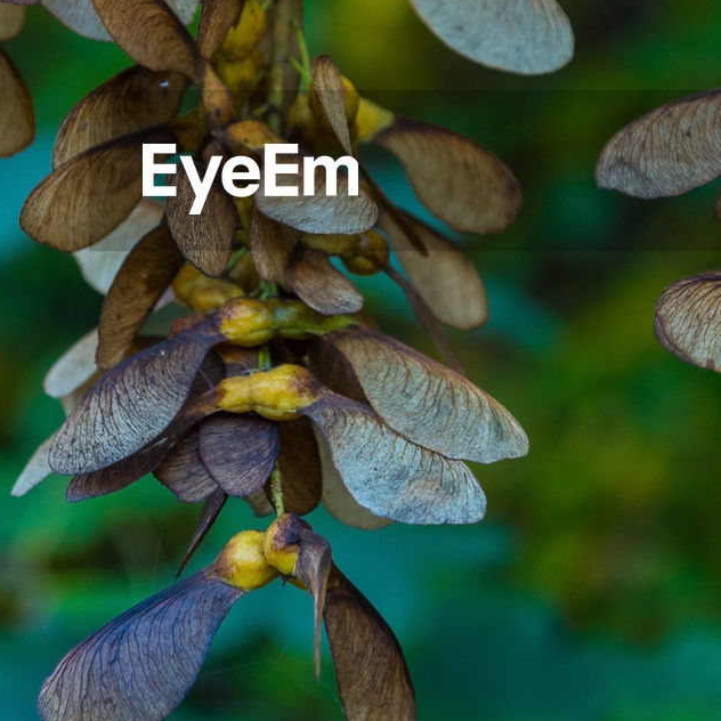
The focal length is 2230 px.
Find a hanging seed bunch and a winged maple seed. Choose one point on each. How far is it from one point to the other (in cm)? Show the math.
Hanging seed bunch: at (272, 284), depth ≈ 37.6 cm
Winged maple seed: at (185, 634), depth ≈ 33.9 cm
Difference across the image ≈ 5.3 cm
Depth difference = 37.6 - 33.9 = 3.7 cm
Total distance = √(difference across the image² + depth difference²) = √(5.3² + 3.7²) = 6.5 cm
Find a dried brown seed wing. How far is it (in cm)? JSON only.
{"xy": [136, 665], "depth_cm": 33.9}
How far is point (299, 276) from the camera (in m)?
0.372
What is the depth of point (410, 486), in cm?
34.9
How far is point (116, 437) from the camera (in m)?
0.351
